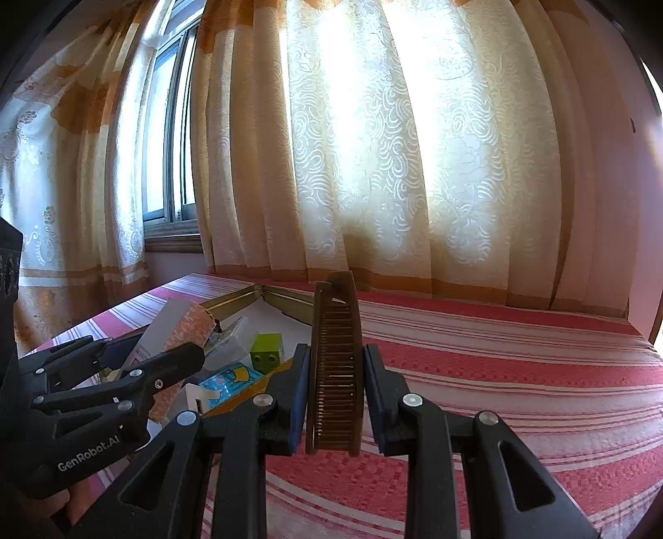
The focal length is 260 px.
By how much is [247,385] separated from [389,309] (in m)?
0.29

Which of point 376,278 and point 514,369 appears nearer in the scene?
point 514,369

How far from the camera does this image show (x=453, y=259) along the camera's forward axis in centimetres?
42.3

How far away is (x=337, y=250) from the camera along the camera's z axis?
48.9 cm

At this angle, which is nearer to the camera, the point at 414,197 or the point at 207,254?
the point at 414,197

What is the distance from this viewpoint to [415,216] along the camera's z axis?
40.8 centimetres

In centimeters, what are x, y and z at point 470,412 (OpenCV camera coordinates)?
(12.9, 12.0, 19.6)

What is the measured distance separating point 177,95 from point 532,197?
119.3cm

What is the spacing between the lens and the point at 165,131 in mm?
709

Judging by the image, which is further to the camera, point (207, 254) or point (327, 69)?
point (207, 254)

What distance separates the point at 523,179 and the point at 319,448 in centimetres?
48.5

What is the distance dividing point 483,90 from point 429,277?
1.189 feet

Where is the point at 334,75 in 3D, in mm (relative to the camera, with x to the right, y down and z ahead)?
(0, -425, 385)

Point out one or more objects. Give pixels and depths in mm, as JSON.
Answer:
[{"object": "brown comb", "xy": [335, 365], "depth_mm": 112}]

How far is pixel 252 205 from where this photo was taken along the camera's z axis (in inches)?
20.54

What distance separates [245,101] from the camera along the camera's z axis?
0.43 meters

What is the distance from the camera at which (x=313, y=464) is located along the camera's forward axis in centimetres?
16.0

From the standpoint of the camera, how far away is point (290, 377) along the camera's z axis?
9.2cm
